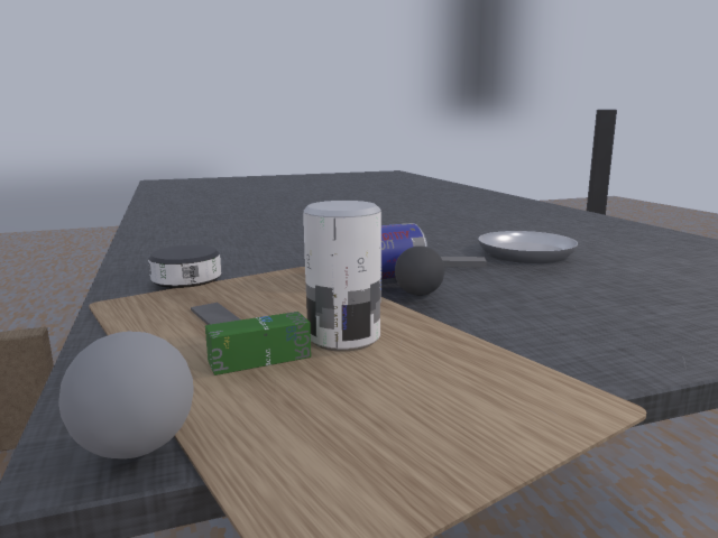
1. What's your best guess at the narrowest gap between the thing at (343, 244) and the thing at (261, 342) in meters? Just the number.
0.008
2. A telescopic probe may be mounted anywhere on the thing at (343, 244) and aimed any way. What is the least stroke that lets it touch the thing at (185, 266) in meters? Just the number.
0.209
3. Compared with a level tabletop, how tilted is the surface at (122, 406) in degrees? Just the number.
76
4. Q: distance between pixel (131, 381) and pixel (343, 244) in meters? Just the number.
0.202
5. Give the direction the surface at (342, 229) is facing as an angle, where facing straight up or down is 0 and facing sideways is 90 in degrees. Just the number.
90
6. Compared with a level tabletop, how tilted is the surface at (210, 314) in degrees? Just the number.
1
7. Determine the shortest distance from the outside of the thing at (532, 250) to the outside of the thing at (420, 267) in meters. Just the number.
0.164
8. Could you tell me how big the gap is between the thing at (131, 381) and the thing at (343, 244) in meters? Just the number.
0.142
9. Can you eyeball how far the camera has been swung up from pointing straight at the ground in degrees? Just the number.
75
